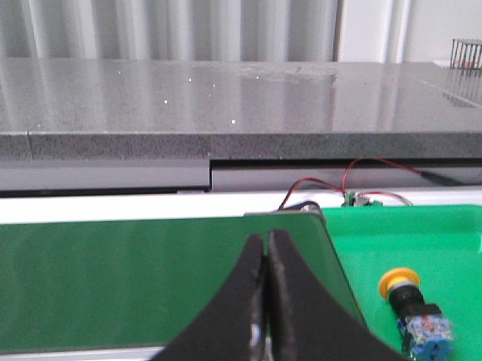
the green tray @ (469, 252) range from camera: 46.0 cm
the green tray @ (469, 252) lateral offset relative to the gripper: 22.5 cm to the right
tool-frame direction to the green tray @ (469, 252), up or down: down
